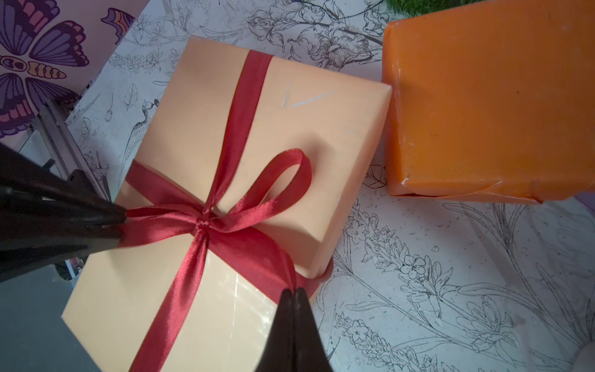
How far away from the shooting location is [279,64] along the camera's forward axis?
139mm

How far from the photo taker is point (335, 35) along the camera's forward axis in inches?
11.04

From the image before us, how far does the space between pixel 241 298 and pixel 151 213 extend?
0.08m

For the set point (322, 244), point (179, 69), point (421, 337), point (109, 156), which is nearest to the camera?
point (322, 244)

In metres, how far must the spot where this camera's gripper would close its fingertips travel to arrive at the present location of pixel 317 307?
0.16

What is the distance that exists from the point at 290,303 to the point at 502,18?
0.23 m

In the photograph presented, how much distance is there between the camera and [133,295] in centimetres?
14.6

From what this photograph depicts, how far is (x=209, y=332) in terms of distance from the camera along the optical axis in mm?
125

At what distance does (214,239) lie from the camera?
131 mm

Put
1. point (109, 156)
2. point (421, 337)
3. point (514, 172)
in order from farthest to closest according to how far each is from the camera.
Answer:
1. point (109, 156)
2. point (421, 337)
3. point (514, 172)

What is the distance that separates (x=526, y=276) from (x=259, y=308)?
0.24 m

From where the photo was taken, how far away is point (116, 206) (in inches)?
5.73

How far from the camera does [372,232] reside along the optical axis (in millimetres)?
229

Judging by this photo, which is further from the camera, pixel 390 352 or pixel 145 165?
pixel 390 352

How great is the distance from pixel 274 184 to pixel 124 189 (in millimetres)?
131

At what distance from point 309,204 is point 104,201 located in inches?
5.41

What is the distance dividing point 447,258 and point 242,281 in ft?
0.66

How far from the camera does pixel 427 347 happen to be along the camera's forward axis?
0.653ft

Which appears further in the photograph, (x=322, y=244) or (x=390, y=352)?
(x=390, y=352)

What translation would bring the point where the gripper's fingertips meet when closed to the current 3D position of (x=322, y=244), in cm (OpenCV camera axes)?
(1.6, -1.9, 2.0)

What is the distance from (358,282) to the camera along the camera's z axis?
0.739ft

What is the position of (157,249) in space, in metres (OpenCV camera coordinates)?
(-0.093, 0.044, 0.145)

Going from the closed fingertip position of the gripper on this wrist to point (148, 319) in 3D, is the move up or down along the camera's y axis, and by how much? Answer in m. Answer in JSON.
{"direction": "down", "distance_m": 0.034}

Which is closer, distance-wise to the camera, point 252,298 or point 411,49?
point 252,298

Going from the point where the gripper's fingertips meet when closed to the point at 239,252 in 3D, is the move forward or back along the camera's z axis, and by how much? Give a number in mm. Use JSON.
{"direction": "forward", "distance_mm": 28}

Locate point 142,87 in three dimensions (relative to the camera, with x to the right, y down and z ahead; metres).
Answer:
(-0.273, -0.161, 0.380)

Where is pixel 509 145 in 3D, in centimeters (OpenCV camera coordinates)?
(14.7, -2.3, 14.1)
